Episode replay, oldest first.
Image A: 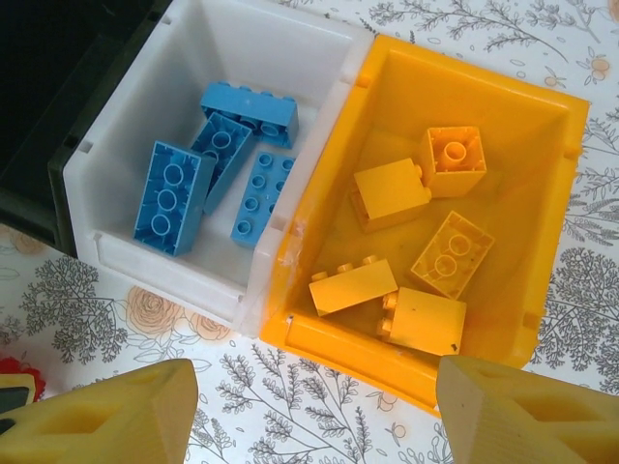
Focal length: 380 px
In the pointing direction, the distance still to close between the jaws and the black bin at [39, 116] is 9.1in.
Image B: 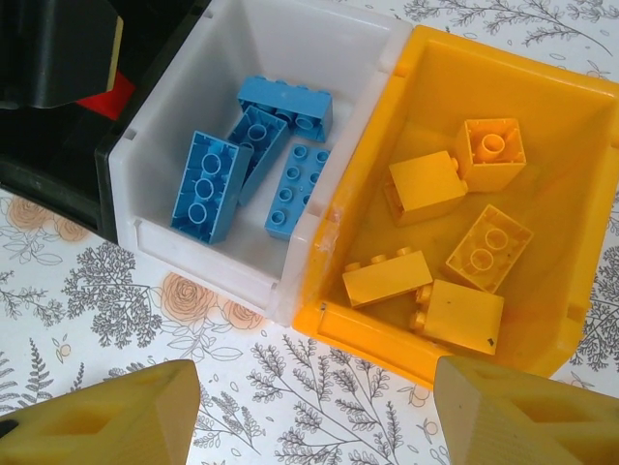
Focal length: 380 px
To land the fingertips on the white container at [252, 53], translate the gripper 1.7in to the left, 2.9in up and 9.1in forward.
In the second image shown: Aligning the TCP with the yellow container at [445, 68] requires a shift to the right.
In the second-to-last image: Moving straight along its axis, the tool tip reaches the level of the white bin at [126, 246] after 4.8in.
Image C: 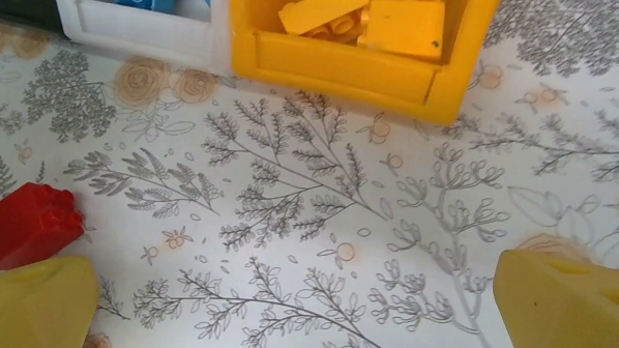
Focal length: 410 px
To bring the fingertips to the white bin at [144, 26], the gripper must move 3.4in to the left, 0.8in up and 6.5in forward.
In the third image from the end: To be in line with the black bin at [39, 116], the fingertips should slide 8.3in to the left.
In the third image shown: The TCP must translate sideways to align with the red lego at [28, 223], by 5.6in to the left.
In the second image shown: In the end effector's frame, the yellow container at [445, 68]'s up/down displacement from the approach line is 2.6in up.
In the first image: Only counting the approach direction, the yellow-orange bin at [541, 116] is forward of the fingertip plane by 5.5in.
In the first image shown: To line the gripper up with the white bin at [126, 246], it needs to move 4.2in to the left.
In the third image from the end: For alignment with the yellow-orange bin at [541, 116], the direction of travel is right.
